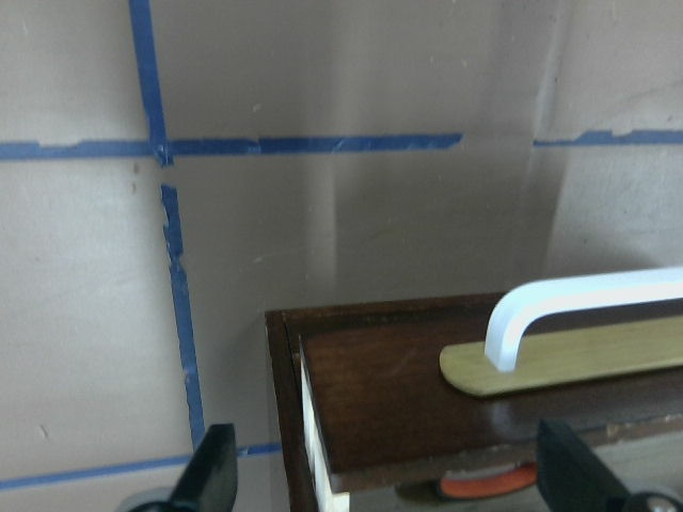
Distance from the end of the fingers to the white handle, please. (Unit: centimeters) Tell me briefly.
11.2 cm from the fingertips.
